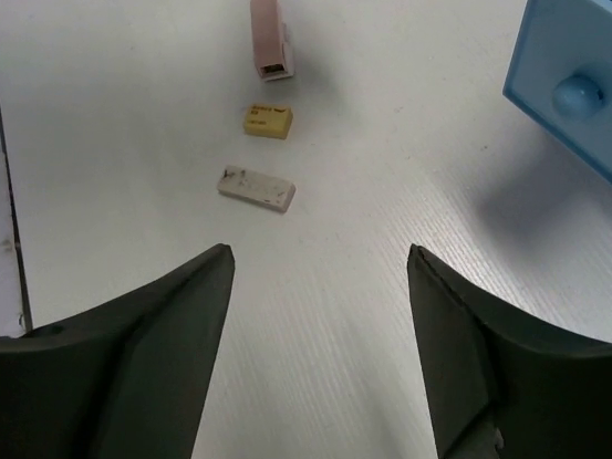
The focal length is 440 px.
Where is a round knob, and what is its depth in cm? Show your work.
Location: (579, 101)
Endpoints: (578, 76), (578, 118)
Size in the image = 118 - 76 = 42 px
Real size ≈ 1.7 cm
Distance = focal length * real size / size in the image = 440 * 1.7 / 42 = 17.8 cm
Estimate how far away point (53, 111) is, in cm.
38.5
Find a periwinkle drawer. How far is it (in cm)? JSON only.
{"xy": [601, 65], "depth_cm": 16.1}
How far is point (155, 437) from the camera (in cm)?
8.8
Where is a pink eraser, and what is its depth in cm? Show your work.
Location: (272, 51)
Endpoints: (253, 37), (286, 32)
Size in the image = sqrt((286 - 253)^2 + (37 - 32)^2) = 33 px
Real size ≈ 2.6 cm
Distance = focal length * real size / size in the image = 440 * 2.6 / 33 = 34.7 cm
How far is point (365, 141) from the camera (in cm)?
32.0
